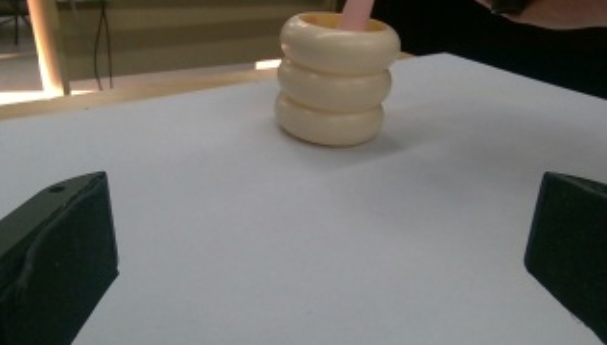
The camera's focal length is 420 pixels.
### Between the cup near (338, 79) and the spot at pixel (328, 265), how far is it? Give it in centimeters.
16.7 centimeters or so.

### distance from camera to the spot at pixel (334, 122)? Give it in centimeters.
Depth: 36.2 centimeters.

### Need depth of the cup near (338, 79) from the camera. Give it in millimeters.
That's 347 millimeters.

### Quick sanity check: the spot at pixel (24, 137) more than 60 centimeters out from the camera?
No

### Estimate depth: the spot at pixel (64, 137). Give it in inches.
Estimated at 13.3 inches.

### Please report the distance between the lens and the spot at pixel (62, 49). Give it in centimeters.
Depth: 138.3 centimeters.

